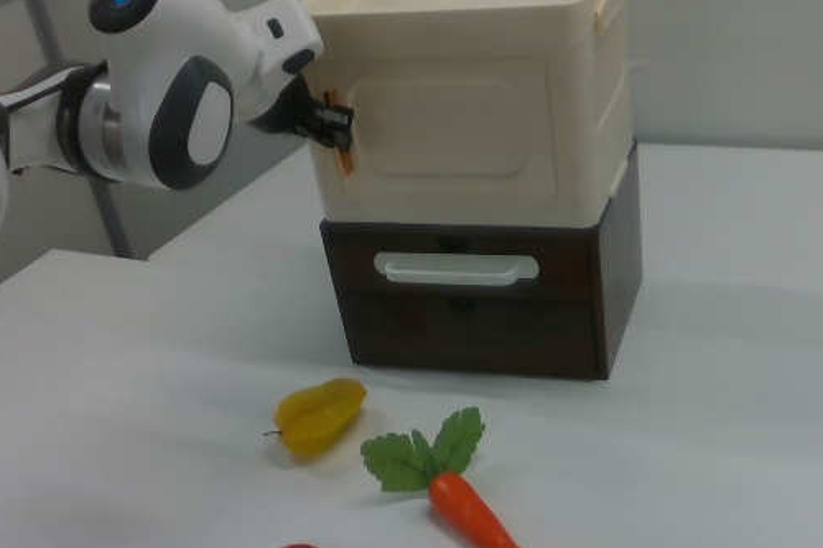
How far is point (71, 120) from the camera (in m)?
0.859
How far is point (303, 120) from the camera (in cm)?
104.6
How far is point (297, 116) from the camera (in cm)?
100.9
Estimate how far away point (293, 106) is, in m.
0.996
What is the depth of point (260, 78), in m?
0.929
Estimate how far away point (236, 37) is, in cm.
89.1
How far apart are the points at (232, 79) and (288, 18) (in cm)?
8.6
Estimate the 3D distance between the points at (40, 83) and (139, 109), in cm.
11.7
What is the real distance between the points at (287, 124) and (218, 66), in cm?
14.2
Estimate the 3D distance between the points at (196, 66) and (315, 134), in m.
0.233
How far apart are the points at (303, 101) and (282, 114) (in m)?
0.029
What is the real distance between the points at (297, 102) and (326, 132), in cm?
8.8
